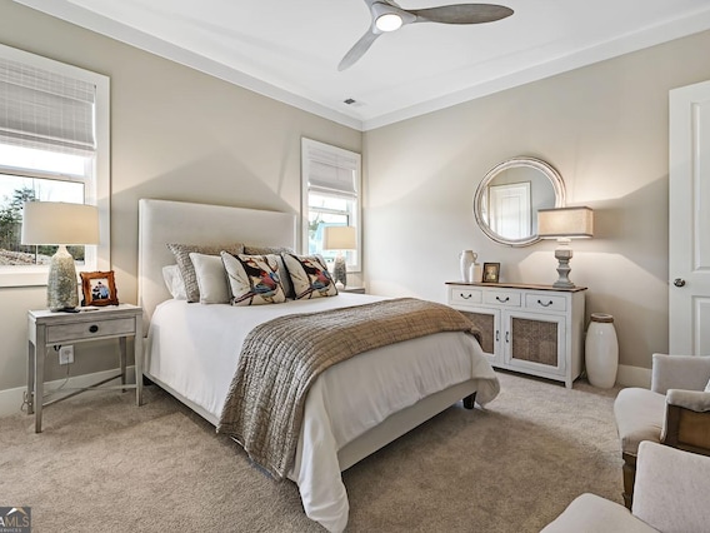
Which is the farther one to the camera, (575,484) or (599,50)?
(599,50)

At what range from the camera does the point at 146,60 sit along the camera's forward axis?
3140mm

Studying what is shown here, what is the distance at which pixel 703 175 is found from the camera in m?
2.74

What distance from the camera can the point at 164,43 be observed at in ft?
10.5

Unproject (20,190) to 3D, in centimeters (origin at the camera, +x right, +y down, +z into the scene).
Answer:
(-233, -53, 263)

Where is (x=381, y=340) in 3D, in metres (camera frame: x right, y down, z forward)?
(0.13, 0.37, 1.91)

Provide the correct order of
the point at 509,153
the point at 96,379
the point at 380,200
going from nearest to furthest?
the point at 96,379
the point at 509,153
the point at 380,200

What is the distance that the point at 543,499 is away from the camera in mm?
1680

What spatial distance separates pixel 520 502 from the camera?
5.45 feet

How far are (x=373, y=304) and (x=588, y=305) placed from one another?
7.07 feet

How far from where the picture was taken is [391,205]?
15.9ft

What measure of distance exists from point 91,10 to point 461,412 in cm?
393

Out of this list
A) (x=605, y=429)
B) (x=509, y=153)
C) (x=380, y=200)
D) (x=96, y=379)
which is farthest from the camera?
(x=380, y=200)

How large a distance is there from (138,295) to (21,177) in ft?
3.68

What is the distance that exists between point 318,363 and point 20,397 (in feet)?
7.81

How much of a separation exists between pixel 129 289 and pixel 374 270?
2.88 metres

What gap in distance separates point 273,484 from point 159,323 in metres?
1.57

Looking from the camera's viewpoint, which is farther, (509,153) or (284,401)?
(509,153)

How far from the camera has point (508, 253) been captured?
3.86 metres

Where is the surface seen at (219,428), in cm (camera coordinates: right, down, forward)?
(-67, 80, 188)

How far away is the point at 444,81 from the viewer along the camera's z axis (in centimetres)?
399

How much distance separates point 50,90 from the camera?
8.71 ft

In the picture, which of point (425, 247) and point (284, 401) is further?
point (425, 247)
